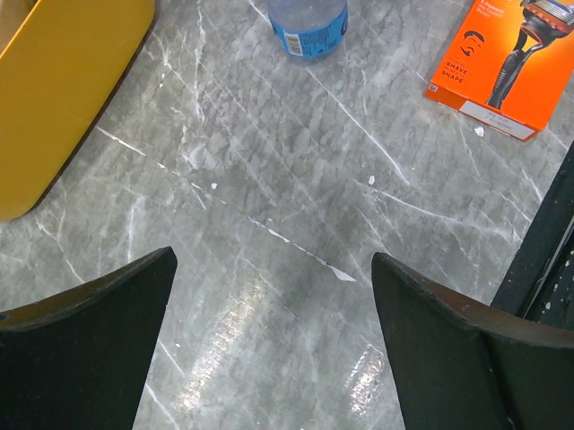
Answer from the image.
Seen from the camera, the point at (27, 153) lies at a depth of 28.5 cm.
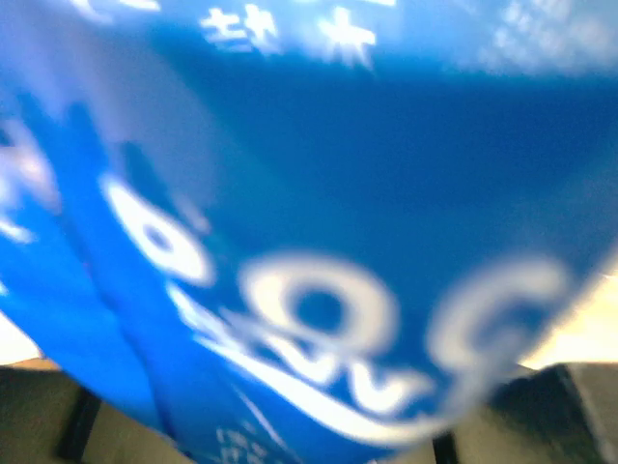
Seen from the camera, the point at (106, 433) lies at a depth of 13.0 cm.
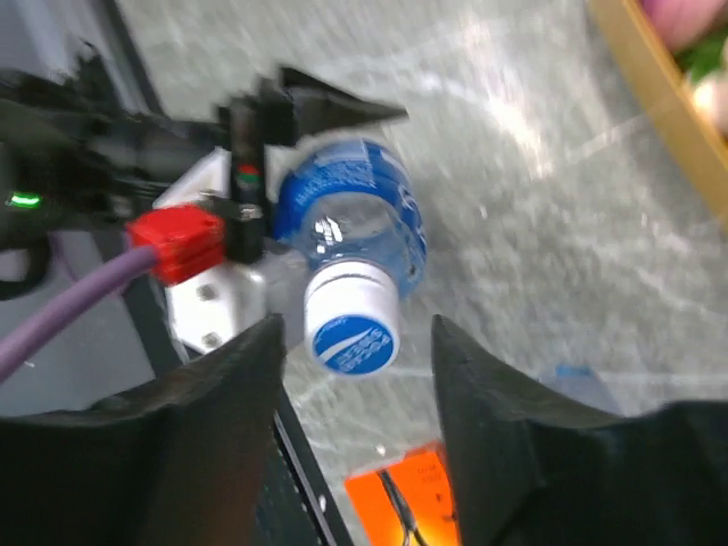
Seen from the camera, the point at (215, 405) lies at a depth of 8.7 cm.
